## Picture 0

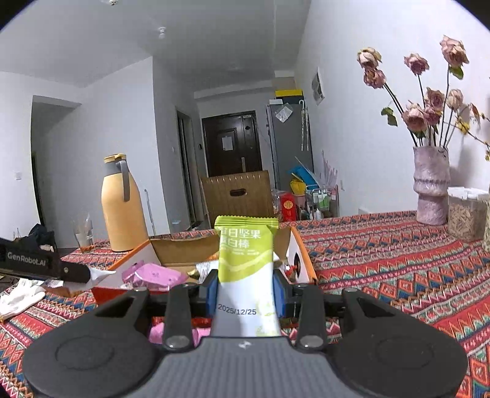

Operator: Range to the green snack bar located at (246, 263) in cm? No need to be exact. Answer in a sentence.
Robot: The green snack bar located at (246, 263) sits about 14 cm away.
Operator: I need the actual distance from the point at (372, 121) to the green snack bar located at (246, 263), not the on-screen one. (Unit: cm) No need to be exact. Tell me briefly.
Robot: Around 136 cm.
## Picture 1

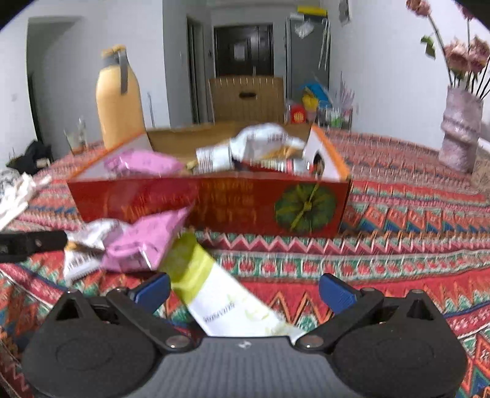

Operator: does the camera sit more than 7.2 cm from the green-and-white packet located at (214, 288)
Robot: yes
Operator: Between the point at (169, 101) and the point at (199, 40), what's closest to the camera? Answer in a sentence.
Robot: It looks like the point at (169, 101) is nearer.
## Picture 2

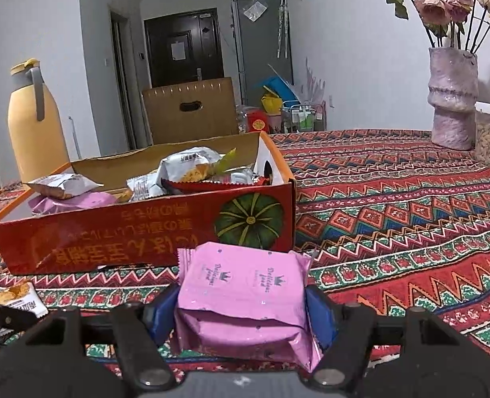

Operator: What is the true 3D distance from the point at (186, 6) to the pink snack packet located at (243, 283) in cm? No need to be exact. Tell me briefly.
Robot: Around 507 cm.
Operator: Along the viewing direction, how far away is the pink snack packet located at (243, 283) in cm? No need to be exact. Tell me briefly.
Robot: Close to 13 cm.
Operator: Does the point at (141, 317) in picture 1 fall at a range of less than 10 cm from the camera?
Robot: yes
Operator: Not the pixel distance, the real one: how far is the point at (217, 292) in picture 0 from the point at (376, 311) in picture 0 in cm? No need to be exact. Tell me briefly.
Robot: Estimated: 8 cm.
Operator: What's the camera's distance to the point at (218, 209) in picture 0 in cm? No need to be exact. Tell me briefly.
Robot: Close to 126 cm.
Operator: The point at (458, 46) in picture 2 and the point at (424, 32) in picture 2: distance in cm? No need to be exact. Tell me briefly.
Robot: Just about 39 cm.
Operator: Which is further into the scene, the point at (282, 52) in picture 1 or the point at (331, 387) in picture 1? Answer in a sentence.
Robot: The point at (282, 52) in picture 1 is more distant.
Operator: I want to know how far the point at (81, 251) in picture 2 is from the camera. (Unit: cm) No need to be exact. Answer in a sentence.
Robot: The camera is 25 cm from the point at (81, 251) in picture 2.
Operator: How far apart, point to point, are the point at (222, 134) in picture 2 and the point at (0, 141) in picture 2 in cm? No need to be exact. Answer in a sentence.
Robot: I'd say 293 cm.
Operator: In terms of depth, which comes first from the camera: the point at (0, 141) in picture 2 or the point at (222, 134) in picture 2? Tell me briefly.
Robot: the point at (222, 134) in picture 2
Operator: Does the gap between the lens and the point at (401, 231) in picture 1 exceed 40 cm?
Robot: no
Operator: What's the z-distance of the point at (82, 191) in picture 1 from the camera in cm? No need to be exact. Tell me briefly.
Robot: Depth: 22 cm.
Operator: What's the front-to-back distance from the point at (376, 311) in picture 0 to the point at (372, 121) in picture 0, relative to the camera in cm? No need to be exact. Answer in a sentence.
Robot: It's 103 cm deeper.
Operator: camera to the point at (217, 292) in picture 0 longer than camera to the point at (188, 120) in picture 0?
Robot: no
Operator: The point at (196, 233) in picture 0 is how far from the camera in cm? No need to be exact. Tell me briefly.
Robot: Looks like 74 cm.
